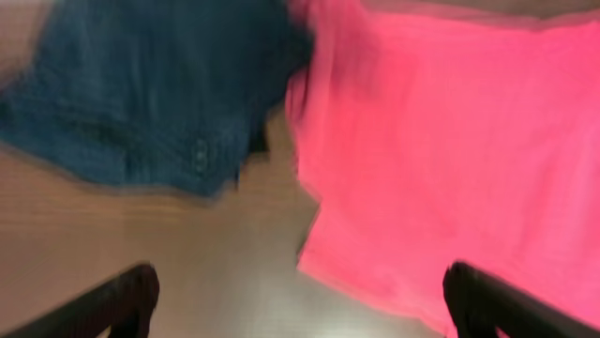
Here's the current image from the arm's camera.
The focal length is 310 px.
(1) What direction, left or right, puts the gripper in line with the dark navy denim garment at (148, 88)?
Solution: Left, judging by the image.
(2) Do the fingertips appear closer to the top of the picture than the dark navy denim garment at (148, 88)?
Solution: No.
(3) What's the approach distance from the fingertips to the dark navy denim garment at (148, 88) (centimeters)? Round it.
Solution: Approximately 24 cm.
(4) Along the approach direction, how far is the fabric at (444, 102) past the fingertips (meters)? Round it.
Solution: Around 0.33 m to go.
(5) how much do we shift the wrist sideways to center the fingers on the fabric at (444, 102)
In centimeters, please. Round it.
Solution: Approximately 19 cm to the right.
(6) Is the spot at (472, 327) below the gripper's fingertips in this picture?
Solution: Yes.
